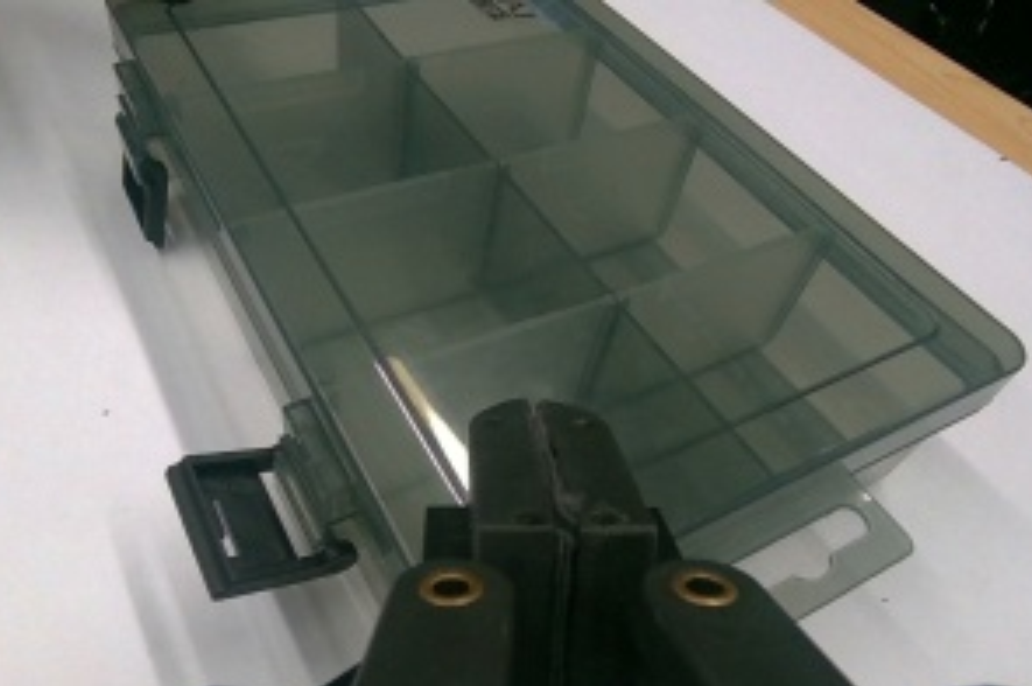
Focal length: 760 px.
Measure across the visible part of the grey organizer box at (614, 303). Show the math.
True span ≈ 15.7 cm
Edge pixels: (230, 281), (1002, 327)
Span in the image = √((1002 - 230)² + (327 - 281)²) = 773 px
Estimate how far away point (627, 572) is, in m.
0.078
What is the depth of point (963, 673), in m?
0.158
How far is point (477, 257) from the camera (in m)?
0.194
